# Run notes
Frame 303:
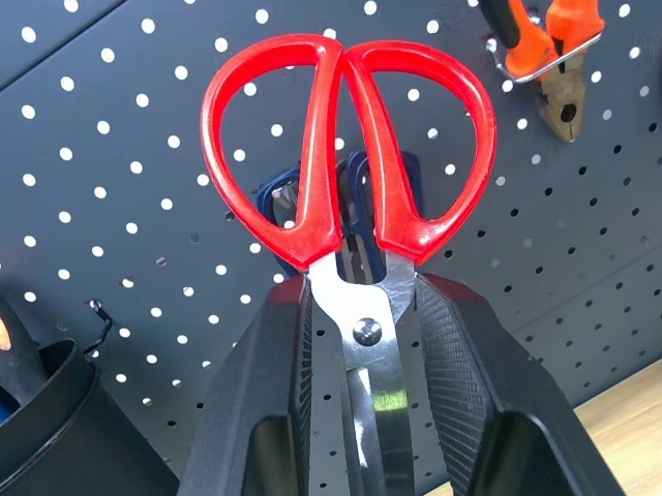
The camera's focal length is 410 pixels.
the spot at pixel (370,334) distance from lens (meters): 0.092
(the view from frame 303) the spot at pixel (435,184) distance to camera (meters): 0.221
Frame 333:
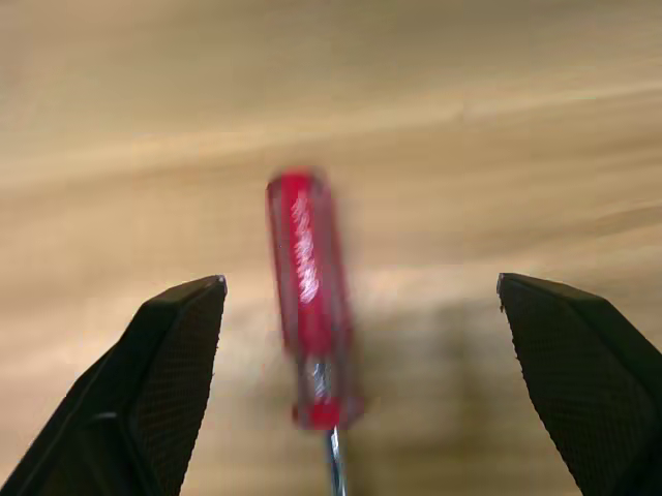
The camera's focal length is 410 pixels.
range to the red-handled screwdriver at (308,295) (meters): 0.135
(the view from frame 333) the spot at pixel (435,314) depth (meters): 0.139
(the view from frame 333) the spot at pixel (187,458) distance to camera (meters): 0.077
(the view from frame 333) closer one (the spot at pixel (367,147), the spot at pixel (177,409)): spot at pixel (177,409)
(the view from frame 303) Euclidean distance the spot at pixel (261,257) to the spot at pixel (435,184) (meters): 0.103
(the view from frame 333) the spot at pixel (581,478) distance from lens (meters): 0.070
